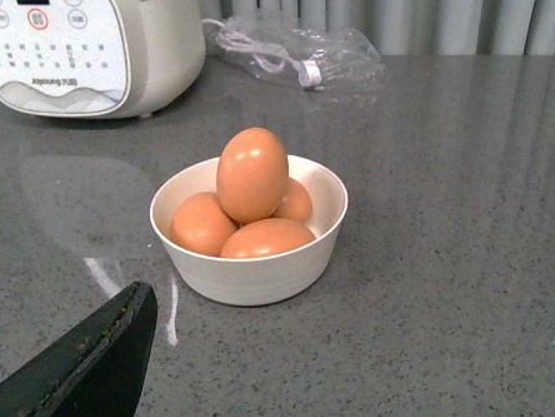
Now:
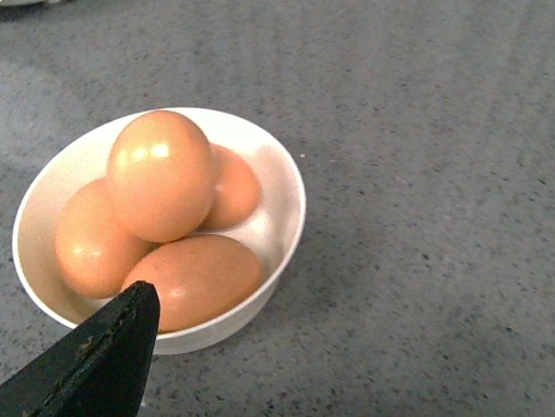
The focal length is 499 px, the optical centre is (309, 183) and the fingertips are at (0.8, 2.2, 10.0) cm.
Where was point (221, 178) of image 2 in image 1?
[286, 191]
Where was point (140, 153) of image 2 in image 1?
[241, 155]
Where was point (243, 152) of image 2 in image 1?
[299, 178]
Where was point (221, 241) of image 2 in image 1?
[288, 221]
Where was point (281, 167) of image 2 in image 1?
[328, 181]
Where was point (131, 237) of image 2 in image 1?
[227, 219]
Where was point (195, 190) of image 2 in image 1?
[275, 181]
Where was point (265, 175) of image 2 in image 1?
[315, 191]
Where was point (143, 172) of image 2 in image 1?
[242, 167]
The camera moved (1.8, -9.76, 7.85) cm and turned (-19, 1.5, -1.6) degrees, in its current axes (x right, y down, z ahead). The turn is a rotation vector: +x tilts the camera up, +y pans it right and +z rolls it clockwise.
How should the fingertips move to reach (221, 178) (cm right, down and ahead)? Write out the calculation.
In image 1: (286, 191)
Lens distortion: small
Corrected for the turn = (286, 191) rotated by (19, -1.5, 1.6) degrees = (273, 19)
Shift in y = 19 − 178 = -159 px
Pixels from centre = 19 − 183 = -164 px
Depth = (focal length × move down − pixels from centre × move ahead) / shift = (499 × (-9.76) − (-164) × 7.85) / (-159) = (-4870.24 − (-1287.4)) / (-159) = -3582.84 / (-159) = 22.5 cm
Right of the camera = (x − centre x) × depth / focal length = (221 − 309) × 22.5 / 499 = -4.0 cm
Down from the camera = (y − centre y) × depth / focal length = (178 − 183) × 22.5 / 499 = -0.2 cm
From the fingertips = (right, down, depth) − fingertips = (-4.0, -0.2, 22.5) − (0.8, 2.2, 10.0) = (-4.8, -2.4, 12.5) cm
If I closed now, would that point be between the fingertips? no
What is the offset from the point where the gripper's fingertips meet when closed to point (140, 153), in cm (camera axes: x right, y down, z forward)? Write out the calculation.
In image 1: (241, 155)
Lens distortion: small
Corrected for the turn = (241, 155) rotated by (19, -1.5, 1.6) degrees = (225, -24)
Shift in y = -24 − 153 = -177 px
Pixels from centre = -24 − 183 = -207 px
Depth = (focal length × move down − pixels from centre × move ahead) / shift = (499 × (-9.76) − (-207) × 7.85) / (-177) = (-4870.24 − (-1624.95)) / (-177) = -3245.29 / (-177) = 18.3 cm
Right of the camera = (x − centre x) × depth / focal length = (140 − 309) × 18.3 / 499 = -6.2 cm
Down from the camera = (y − centre y) × depth / focal length = (153 − 183) × 18.3 / 499 = -1.1 cm
From the fingertips = (right, down, depth) − fingertips = (-6.2, -1.1, 18.3) − (0.8, 2.2, 10.0) = (-7.0, -3.3, 8.3) cm
If I closed now, would that point be between the fingertips? no
